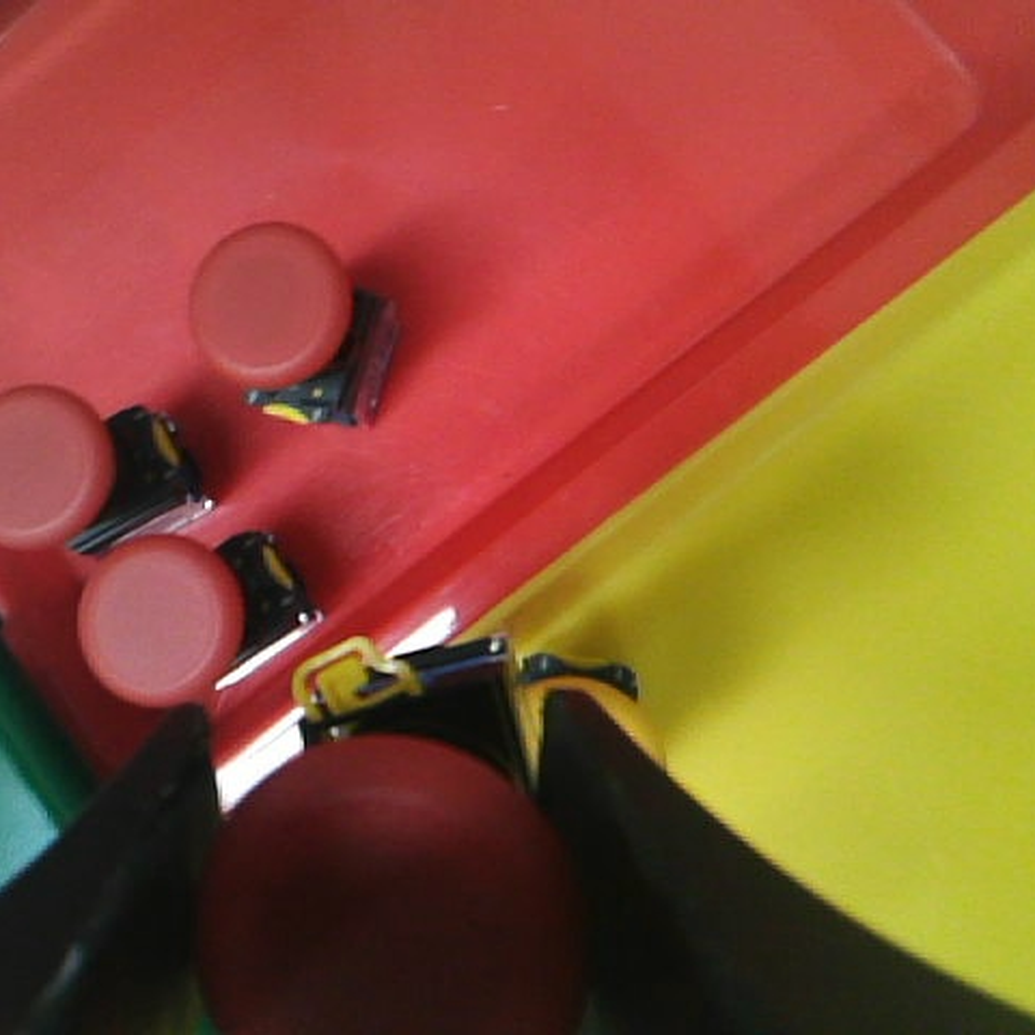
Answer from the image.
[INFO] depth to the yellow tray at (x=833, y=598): 28.0 cm
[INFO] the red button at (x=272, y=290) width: 3.5 cm
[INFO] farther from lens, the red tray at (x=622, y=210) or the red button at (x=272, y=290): the red tray
